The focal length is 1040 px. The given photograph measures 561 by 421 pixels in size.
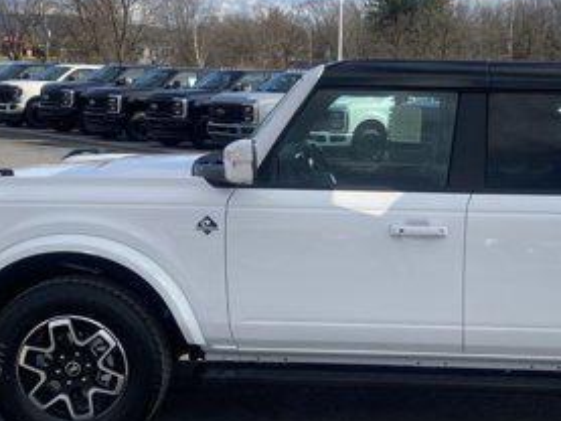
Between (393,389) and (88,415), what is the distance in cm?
180

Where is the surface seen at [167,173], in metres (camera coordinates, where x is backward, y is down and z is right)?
(-5.08, -0.18, -0.54)

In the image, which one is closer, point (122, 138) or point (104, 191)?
point (104, 191)

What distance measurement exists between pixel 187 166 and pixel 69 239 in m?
0.77

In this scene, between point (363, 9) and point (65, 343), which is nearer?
point (65, 343)

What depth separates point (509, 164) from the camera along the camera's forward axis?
15.2 ft

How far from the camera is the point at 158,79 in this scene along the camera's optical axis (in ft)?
88.8

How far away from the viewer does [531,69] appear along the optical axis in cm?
468

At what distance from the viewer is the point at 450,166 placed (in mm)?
4657

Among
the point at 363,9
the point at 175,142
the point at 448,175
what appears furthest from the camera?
the point at 363,9

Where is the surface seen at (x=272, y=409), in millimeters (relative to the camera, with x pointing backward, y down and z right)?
(-5569, 1072, -44)

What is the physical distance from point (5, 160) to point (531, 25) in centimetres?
3580

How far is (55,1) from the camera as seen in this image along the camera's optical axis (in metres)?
70.8

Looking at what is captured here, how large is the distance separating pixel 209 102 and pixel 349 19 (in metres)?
38.7

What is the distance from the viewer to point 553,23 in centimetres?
5092

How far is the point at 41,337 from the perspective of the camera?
4874mm

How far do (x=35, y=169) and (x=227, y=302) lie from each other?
1.25 metres

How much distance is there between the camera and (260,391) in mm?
5895

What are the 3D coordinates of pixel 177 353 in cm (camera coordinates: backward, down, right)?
(-502, 68, -49)

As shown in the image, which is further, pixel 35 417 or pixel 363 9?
pixel 363 9

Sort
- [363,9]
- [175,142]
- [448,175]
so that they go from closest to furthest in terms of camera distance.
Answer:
[448,175] < [175,142] < [363,9]

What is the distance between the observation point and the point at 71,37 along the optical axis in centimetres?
6594

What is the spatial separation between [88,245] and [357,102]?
4.56ft
